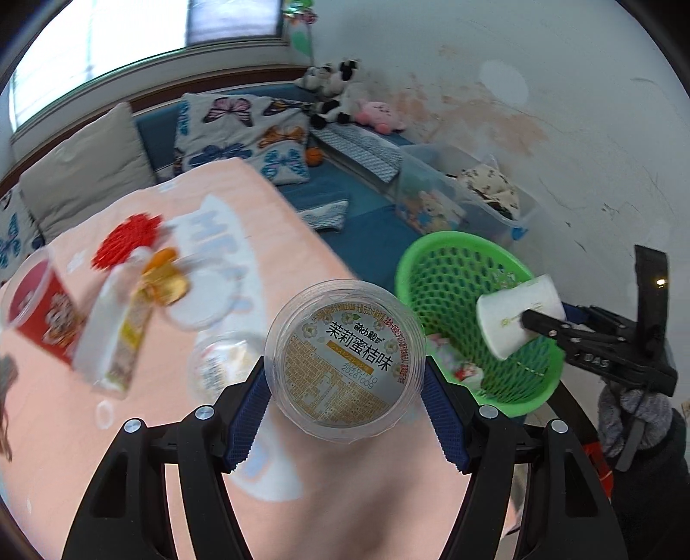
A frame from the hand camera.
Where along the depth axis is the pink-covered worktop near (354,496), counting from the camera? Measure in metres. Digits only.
0.16
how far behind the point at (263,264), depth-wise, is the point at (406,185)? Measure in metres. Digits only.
0.51
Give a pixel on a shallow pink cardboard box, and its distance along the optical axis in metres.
No shallow pink cardboard box visible
